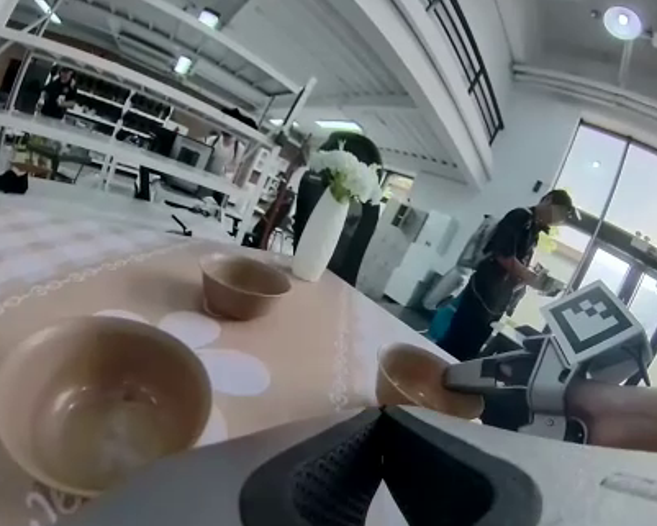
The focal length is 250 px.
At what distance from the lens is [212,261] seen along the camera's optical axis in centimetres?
31.3

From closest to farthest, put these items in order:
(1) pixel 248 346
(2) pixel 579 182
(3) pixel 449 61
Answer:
1. (1) pixel 248 346
2. (3) pixel 449 61
3. (2) pixel 579 182

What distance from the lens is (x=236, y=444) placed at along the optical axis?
2.81 inches

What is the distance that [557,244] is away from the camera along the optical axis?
9.148 feet

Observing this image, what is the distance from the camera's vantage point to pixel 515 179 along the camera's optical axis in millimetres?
3121

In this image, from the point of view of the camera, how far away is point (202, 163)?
6.837 feet

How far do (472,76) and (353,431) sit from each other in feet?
12.936

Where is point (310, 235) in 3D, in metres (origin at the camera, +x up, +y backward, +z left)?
(0.056, -0.507, 0.037)

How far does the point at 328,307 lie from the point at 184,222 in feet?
5.621

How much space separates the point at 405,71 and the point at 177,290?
2508 mm

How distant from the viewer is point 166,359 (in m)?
0.147

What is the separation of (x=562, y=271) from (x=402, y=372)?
13.665ft

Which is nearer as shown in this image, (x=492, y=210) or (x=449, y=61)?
(x=449, y=61)

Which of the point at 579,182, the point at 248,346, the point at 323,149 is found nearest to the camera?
the point at 248,346

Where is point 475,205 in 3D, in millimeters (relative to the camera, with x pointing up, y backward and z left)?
(970, -3497, -2321)

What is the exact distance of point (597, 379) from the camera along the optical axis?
10.5 centimetres

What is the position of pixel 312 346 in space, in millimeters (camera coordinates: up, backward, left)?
(-104, -302, 22)

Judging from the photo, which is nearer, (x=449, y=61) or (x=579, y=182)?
(x=449, y=61)

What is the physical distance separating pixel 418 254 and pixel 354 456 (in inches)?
153.59

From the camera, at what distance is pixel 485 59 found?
100.86 inches

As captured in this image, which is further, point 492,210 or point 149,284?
point 492,210

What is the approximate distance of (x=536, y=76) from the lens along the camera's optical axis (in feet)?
8.900

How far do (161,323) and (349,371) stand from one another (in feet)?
0.688
